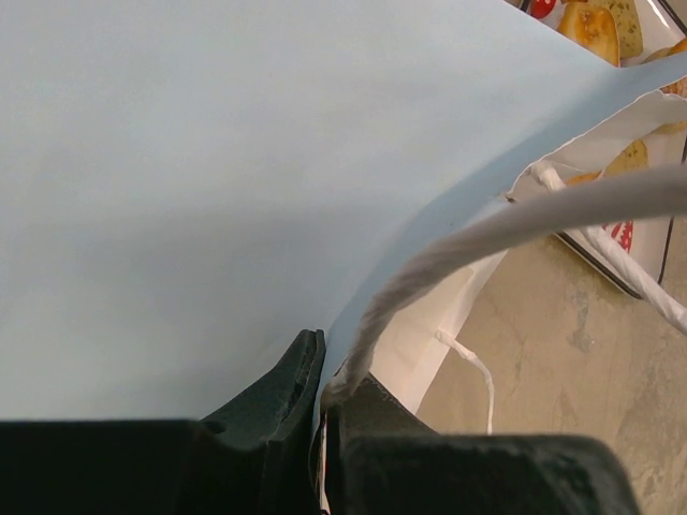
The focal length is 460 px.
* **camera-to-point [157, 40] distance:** 236 millimetres
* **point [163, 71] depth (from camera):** 239 millimetres
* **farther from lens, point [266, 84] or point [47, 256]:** Point [266, 84]
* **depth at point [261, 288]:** 252 millimetres
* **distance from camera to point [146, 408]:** 226 millimetres
